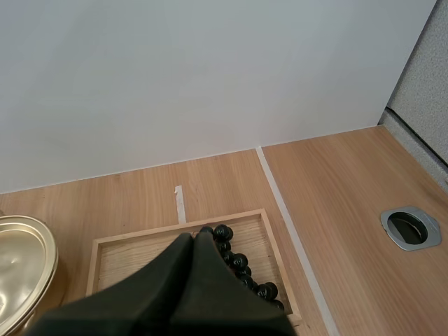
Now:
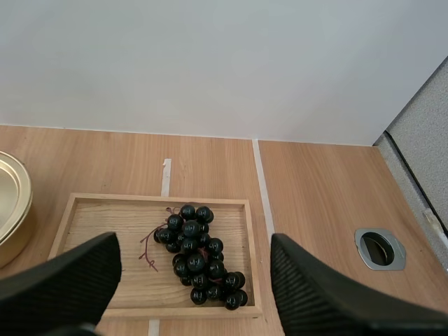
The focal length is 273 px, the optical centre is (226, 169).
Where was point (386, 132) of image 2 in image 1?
[387, 108]
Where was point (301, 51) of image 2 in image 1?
[279, 53]
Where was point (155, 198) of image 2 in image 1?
[174, 227]
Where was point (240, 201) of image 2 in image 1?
[256, 211]
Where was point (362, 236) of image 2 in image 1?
[389, 219]
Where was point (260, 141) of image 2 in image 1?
[263, 148]
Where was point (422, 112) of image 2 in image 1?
[418, 80]
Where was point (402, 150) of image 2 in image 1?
[409, 122]
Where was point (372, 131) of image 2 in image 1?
[375, 111]
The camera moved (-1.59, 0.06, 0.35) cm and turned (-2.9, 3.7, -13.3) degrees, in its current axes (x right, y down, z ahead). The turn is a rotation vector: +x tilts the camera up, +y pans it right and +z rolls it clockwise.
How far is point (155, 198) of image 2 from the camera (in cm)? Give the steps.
Same point in image 1: (174, 227)
Lens distortion: small
Without the rotation = (174, 227) rotated by (2.9, -3.7, 13.3) degrees = (146, 198)
Disparity in x = 146 − 155 = -9 px, too small to triangulate
Depth by eye ≈ 40.0 cm
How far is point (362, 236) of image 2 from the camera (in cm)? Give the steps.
Same point in image 1: (389, 219)
Lens distortion: small
Without the rotation = (389, 219) rotated by (2.9, -3.7, 13.3) degrees = (351, 236)
Disparity in x = 351 − 362 = -11 px
Pixels from centre = 351 − 226 = 125 px
Depth = (focal length × move right − pixels from centre × move ahead) / disparity = (273 × (-1.59) − 125 × 0.35) / (-11) = (-434.07 − 43.75) / (-11) = -477.82 / (-11) = 43.4 cm
